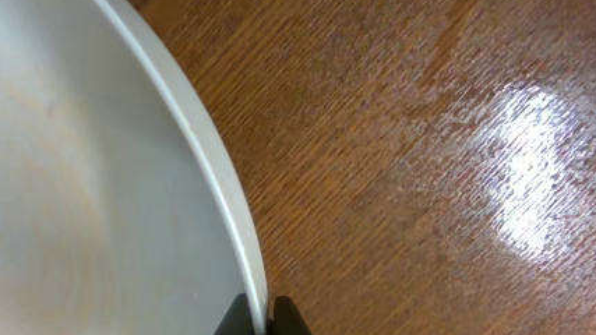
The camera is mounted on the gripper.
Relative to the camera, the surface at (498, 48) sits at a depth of 7.2 inches.
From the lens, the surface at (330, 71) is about 6.8 inches away.
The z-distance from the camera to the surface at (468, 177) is 7.4 inches.
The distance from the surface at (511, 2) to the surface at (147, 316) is 6.7 inches.
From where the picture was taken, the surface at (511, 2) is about 7.1 inches away.
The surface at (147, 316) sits 4.4 inches from the camera.
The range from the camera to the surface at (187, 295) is 4.1 inches.
